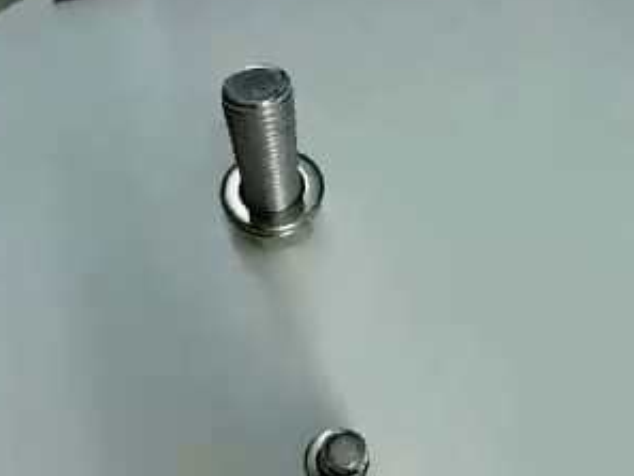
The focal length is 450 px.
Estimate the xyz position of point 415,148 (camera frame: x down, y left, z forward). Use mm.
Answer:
(-40, -42, 190)

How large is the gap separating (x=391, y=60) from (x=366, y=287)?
5.08 inches

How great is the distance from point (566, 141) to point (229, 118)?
16.7 centimetres

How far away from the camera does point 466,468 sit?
0.416 ft

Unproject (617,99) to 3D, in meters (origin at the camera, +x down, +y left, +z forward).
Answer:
(-0.095, -0.179, 0.222)

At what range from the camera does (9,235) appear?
174 millimetres

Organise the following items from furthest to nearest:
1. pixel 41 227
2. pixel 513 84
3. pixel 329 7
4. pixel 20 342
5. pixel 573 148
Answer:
pixel 329 7 > pixel 513 84 > pixel 573 148 > pixel 41 227 > pixel 20 342

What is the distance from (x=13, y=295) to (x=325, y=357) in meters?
0.133

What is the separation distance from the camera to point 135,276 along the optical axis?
6.34 inches

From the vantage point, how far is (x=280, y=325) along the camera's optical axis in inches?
5.95

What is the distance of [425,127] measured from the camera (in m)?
0.197

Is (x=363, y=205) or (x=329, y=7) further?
(x=329, y=7)

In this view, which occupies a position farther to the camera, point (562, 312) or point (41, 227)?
point (41, 227)

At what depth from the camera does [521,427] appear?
0.133 m

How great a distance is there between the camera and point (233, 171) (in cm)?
16.3

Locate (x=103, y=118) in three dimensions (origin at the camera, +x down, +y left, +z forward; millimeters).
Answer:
(-65, 105, 206)

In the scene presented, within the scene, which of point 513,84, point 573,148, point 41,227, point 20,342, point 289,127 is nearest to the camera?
point 289,127

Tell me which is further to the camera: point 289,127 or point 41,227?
point 41,227

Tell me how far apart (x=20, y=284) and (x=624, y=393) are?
249mm

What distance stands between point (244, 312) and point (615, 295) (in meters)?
0.150

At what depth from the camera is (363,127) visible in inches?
7.72

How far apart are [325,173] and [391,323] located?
0.067 metres

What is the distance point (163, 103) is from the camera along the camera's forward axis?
208mm
